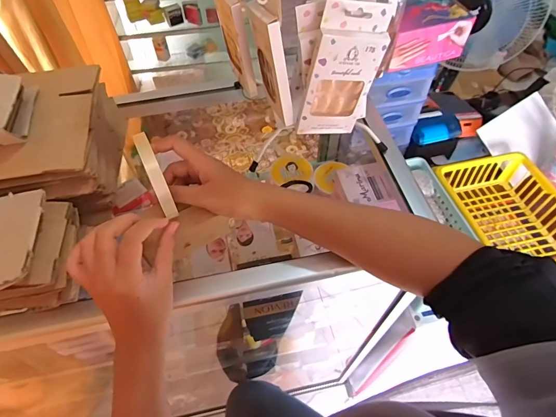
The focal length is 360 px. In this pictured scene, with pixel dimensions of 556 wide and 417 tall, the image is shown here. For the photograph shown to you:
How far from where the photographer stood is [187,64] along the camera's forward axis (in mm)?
1928

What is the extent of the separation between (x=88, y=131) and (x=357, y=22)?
0.325 metres

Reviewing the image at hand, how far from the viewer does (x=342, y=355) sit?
4.383ft

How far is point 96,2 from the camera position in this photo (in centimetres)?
138.5

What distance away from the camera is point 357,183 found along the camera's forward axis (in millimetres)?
550

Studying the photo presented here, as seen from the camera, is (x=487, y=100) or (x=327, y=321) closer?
(x=487, y=100)

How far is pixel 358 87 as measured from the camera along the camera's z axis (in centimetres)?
38.3

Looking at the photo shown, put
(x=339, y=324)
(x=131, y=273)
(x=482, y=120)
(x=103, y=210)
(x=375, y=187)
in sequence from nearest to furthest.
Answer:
(x=131, y=273), (x=103, y=210), (x=375, y=187), (x=482, y=120), (x=339, y=324)

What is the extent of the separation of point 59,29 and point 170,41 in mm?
824

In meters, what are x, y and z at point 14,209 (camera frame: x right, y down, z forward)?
(-0.269, 0.001, 0.358)

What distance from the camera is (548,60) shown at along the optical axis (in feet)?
6.868

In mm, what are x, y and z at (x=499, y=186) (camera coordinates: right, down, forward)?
(477, -48, 779)

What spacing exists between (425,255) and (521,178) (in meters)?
0.528

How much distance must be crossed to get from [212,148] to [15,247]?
1632 millimetres

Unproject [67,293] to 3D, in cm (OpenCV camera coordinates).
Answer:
(-23.8, 9.6, 39.7)

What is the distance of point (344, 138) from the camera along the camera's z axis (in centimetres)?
76.8

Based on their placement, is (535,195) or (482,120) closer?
(535,195)

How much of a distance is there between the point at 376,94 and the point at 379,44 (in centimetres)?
32.8

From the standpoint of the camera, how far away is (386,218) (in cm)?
38.0

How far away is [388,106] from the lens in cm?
69.0

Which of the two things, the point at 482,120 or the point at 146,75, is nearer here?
the point at 482,120

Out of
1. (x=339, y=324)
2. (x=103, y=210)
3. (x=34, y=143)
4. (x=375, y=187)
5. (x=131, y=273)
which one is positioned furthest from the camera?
(x=339, y=324)

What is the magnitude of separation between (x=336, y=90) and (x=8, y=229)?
1.199 feet
